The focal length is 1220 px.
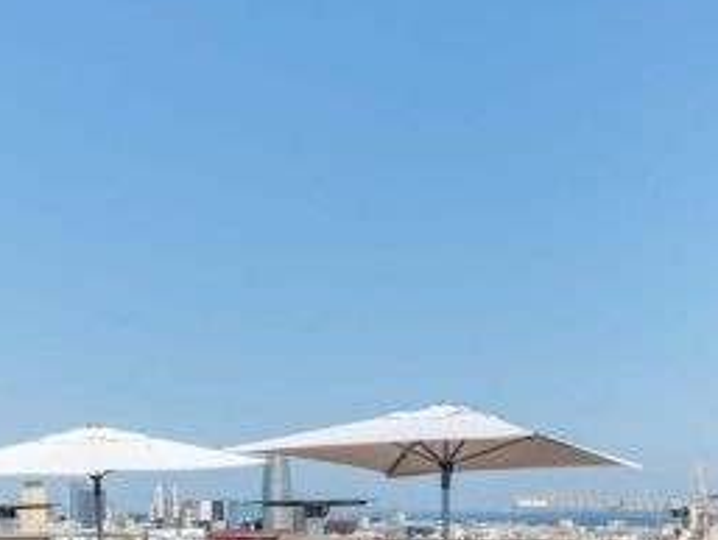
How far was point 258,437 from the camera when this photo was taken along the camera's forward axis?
839 cm

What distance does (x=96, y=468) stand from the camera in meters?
7.78

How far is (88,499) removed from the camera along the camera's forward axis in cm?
950

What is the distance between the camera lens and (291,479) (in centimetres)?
1684

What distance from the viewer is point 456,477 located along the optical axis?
8417mm

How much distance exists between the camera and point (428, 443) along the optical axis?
760cm

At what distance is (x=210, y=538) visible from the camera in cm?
781
